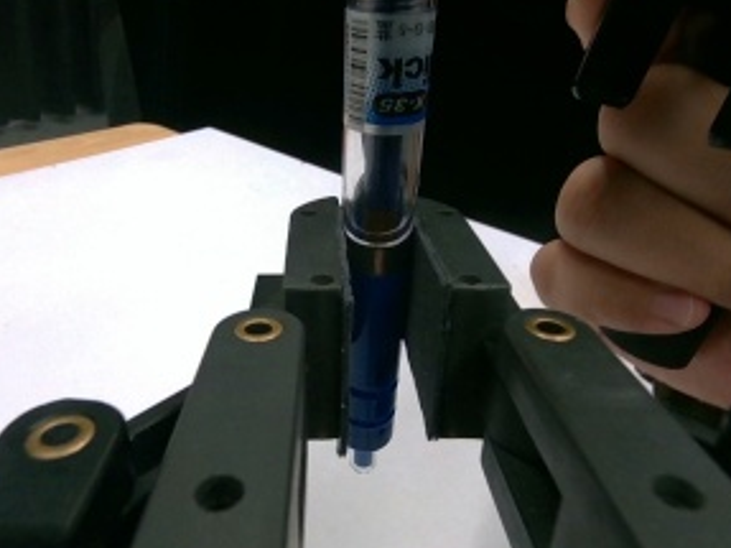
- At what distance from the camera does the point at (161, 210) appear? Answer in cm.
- 41.4 centimetres
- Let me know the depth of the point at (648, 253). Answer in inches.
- 5.2 inches
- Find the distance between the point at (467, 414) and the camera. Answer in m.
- 0.089 metres
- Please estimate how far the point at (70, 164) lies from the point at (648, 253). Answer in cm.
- 46.0 centimetres
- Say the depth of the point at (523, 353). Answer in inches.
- 2.8 inches
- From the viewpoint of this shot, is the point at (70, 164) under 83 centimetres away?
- yes
